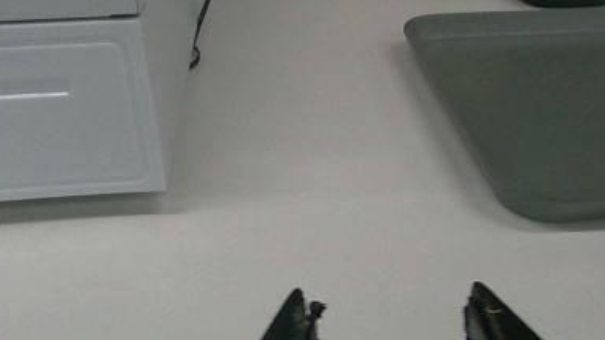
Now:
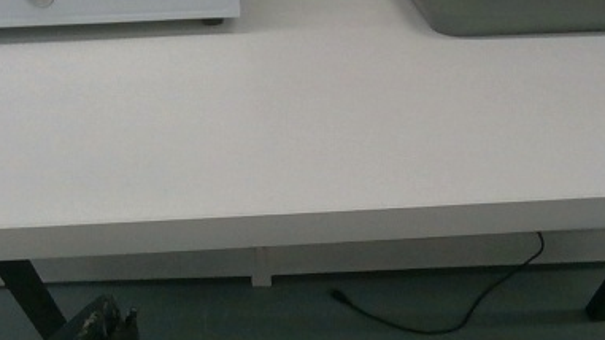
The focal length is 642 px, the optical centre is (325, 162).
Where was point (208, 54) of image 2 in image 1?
[98, 283]
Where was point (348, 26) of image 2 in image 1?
[355, 190]
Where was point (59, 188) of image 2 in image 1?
out of view
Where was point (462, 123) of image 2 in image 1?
out of view
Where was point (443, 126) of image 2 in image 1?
out of view
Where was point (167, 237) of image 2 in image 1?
out of view
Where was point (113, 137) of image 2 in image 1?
out of view
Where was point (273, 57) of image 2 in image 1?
[218, 291]
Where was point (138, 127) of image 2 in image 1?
out of view
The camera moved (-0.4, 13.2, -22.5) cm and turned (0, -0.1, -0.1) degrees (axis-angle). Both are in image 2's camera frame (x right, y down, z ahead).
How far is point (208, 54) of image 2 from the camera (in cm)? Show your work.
Same point in image 1: (98, 283)
Lens distortion: small
Corrected for the turn = (98, 283) rotated by (0, 0.1, 0.1) degrees = (99, 283)
Disparity in y = 283 - 54 = 229 px
Pixels from centre = 283 - 162 = 121 px
Depth = (focal length × move down - pixels from centre × move ahead) / disparity = (642 × 13.2 - 121 × (-22.5)) / 229 = (8474.4 - (-2722.5)) / 229 = 11196.9 / 229 = 48.9 cm
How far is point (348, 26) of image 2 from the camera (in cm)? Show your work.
Same point in image 1: (355, 190)
Lens distortion: small
Corrected for the turn = (355, 190) rotated by (0, 0.1, 0.1) degrees = (356, 190)
Disparity in y = 190 - 26 = 164 px
Pixels from centre = 190 - 162 = 28 px
Depth = (focal length × move down - pixels from centre × move ahead) / disparity = (642 × 13.2 - 28 × (-22.5)) / 164 = (8474.4 - (-630)) / 164 = 9104.4 / 164 = 55.5 cm
